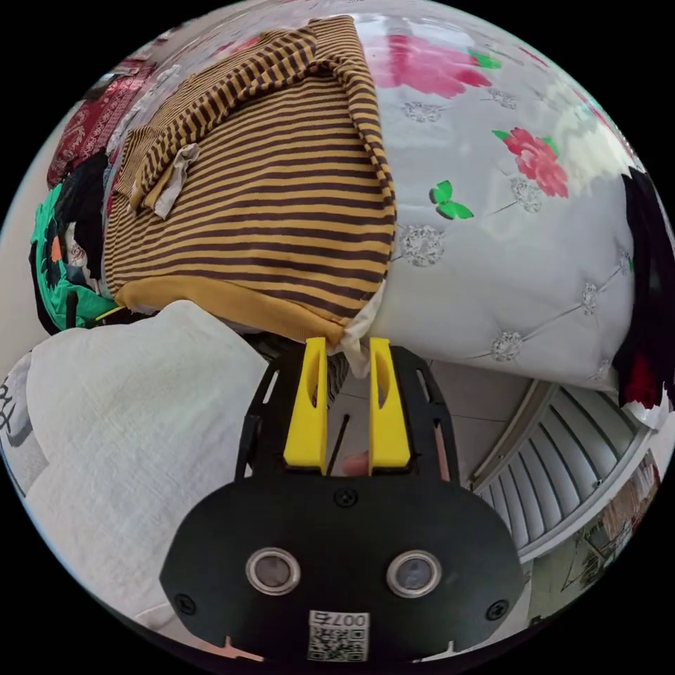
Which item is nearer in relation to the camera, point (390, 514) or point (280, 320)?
point (390, 514)

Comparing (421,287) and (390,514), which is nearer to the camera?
(390,514)

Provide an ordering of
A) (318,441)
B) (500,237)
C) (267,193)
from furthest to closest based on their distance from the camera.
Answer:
(267,193) > (500,237) > (318,441)

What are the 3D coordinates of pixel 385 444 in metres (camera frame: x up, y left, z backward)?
(-0.034, -0.016, -0.063)

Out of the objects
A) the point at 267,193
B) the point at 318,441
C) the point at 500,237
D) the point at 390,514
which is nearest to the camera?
the point at 390,514

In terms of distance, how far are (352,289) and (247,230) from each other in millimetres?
112

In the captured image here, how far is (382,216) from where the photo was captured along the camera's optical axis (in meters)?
0.120

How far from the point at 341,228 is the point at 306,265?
0.126 ft

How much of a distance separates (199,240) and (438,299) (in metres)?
0.237

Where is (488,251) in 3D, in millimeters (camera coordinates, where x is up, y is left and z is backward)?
(71, -111, -112)

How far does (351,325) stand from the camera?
0.135 m

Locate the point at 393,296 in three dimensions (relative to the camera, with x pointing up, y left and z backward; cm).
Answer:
(3.8, -4.1, -14.3)

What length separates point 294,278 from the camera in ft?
0.474

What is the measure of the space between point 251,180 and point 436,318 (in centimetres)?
20.7

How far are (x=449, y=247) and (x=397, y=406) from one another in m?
0.120

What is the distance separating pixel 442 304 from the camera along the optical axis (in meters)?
0.136

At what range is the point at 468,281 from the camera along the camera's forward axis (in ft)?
0.408

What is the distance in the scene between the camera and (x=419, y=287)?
13.6 cm

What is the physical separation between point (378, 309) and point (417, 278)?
38 mm

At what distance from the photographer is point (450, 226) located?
0.378ft

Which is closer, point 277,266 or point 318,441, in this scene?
point 318,441

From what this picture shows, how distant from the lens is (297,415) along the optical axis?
0.074 meters

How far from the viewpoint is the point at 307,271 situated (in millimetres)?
142
